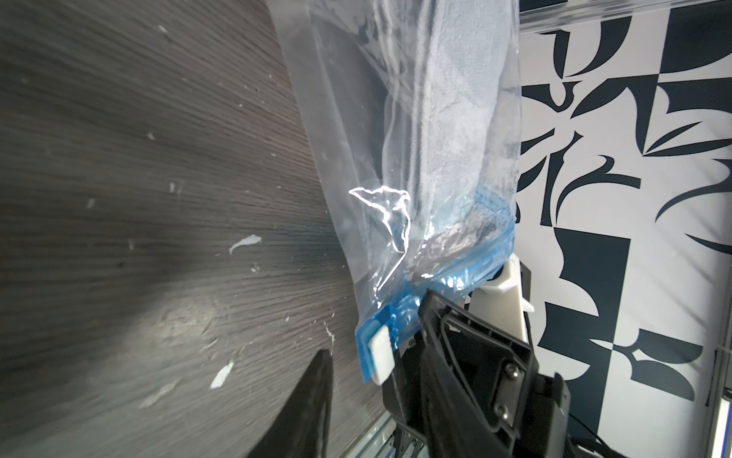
The camera's distance to pixel x=500, y=290 is greater than its distance to pixel x=275, y=113 by 6 cm.
In camera coordinates, pixel x=201, y=86 has a depth of 10 cm.
The distance from the camera to pixel x=668, y=278 is 50 cm.
The straight-line distance between pixel x=616, y=284 and pixel x=201, y=86 is 75 cm.
